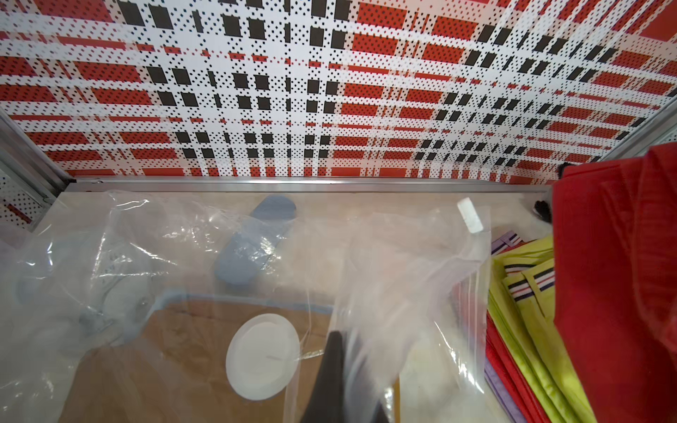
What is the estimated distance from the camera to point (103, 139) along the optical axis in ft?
1.262

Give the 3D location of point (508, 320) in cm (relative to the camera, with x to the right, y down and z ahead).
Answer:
(21.1, 13.2, 29.7)

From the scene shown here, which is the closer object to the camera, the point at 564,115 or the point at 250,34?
the point at 250,34

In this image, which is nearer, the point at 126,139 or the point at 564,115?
the point at 126,139

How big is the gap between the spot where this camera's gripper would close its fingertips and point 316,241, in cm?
31.4

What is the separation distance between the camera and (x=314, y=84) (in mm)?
379

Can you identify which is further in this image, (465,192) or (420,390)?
(465,192)

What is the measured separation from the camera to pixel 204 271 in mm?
346

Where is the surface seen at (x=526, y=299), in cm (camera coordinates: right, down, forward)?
(23.8, 10.8, 30.2)

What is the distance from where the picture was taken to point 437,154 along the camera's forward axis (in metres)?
0.547

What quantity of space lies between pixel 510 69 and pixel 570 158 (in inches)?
14.73

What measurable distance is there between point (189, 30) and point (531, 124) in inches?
25.30

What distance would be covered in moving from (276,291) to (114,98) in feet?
1.159

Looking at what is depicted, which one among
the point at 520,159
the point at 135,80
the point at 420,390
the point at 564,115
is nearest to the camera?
the point at 420,390

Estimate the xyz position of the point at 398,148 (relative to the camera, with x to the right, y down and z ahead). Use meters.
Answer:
(0.126, -0.121, 0.515)

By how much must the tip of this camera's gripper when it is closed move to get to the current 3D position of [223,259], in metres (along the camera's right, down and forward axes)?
(-0.168, 0.018, 0.242)

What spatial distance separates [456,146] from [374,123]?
21.2 centimetres

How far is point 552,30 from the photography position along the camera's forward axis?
367 millimetres

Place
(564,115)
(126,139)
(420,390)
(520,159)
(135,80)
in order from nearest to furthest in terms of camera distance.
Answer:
1. (420,390)
2. (135,80)
3. (126,139)
4. (564,115)
5. (520,159)

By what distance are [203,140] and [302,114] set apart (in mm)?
181

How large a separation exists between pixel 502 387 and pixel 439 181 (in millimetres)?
384

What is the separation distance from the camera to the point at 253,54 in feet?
1.092

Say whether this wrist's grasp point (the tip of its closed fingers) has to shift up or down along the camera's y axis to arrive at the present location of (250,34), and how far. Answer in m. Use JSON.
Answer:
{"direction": "up", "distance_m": 0.267}

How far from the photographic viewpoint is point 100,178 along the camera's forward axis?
0.428 meters

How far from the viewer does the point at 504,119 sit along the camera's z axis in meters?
0.495

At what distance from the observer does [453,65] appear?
0.390 m

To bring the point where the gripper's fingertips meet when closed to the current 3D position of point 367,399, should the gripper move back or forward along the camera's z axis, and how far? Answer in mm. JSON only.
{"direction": "back", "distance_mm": 33}
